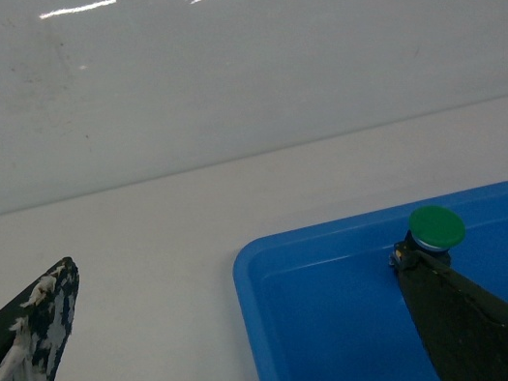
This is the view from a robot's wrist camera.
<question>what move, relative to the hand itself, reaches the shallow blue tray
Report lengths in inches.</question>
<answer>3.8 inches to the right / 7.9 inches down / 5.2 inches forward</answer>
